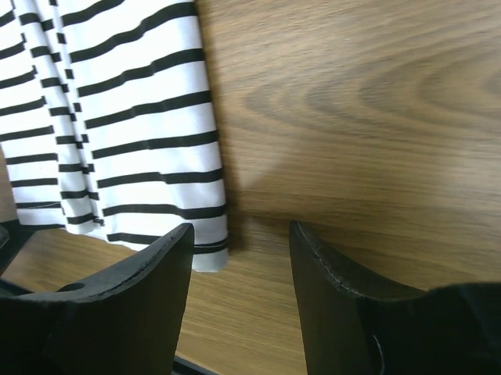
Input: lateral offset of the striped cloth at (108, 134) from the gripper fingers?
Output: 8.0 centimetres to the left
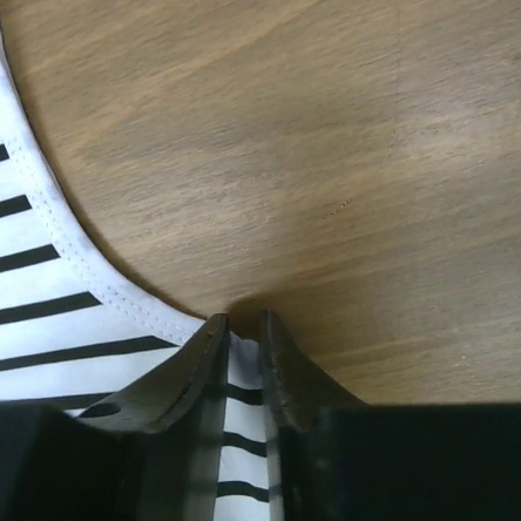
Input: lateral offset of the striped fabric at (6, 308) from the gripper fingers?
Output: 8.7 centimetres to the left
